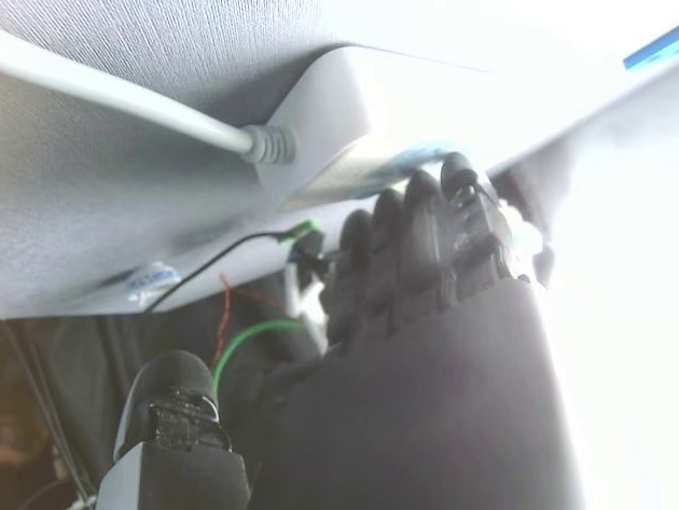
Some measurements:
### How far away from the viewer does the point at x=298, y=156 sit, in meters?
0.136

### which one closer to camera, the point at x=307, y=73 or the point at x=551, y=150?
point at x=307, y=73

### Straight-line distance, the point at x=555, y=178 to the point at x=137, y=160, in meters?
0.541

